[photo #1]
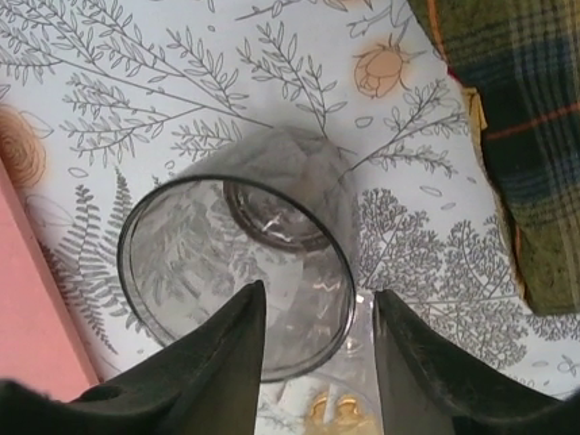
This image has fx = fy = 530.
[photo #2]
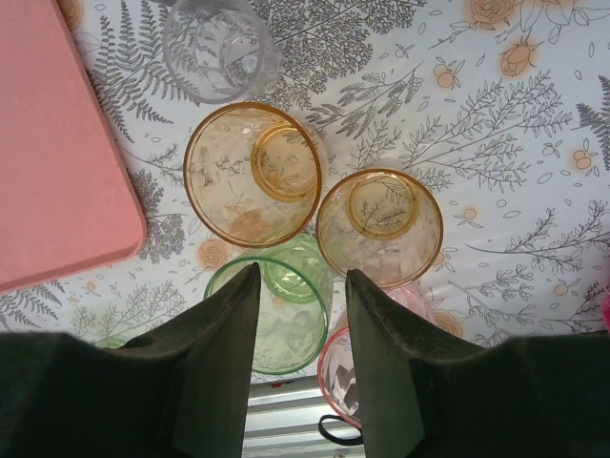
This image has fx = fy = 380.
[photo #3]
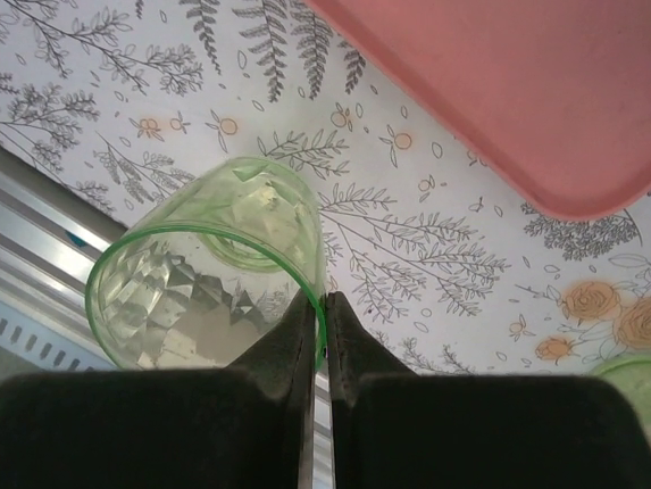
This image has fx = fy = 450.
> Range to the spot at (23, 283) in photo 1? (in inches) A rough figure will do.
Roughly 11 inches
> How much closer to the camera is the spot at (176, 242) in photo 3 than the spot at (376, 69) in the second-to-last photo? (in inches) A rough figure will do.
4 inches
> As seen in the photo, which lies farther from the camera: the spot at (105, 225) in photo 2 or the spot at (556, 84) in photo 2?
The spot at (105, 225) in photo 2
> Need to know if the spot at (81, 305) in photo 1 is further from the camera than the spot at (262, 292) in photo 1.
Yes
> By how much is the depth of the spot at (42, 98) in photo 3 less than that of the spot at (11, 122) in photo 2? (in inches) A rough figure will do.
4 inches
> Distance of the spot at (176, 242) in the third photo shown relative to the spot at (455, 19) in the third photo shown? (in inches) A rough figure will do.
Roughly 6 inches
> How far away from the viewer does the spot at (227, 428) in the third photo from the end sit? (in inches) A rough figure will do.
Roughly 4 inches
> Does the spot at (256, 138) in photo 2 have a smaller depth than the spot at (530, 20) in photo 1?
No
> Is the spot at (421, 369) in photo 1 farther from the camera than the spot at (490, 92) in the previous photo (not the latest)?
No
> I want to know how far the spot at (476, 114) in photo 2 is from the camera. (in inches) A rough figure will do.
Roughly 10 inches
